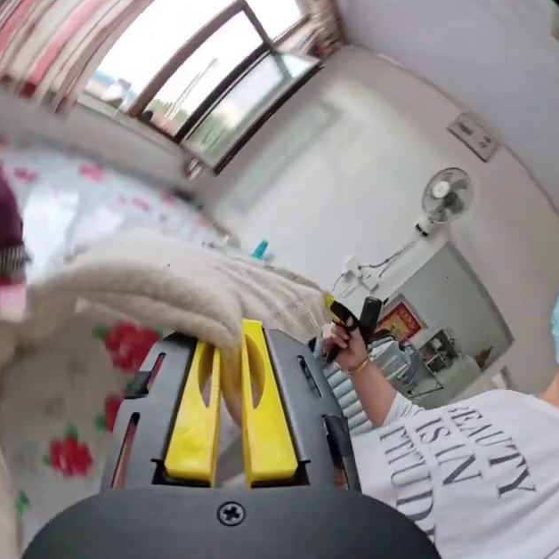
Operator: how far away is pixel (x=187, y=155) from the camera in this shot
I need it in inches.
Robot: 81.3 in
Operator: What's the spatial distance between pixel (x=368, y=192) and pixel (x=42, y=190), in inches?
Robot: 84.4 in
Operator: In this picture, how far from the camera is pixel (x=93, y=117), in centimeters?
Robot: 123.0 cm
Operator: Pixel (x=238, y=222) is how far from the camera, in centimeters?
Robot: 230.7 cm
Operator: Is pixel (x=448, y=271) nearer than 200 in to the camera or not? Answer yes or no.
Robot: Yes
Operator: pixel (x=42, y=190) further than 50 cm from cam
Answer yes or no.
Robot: Yes
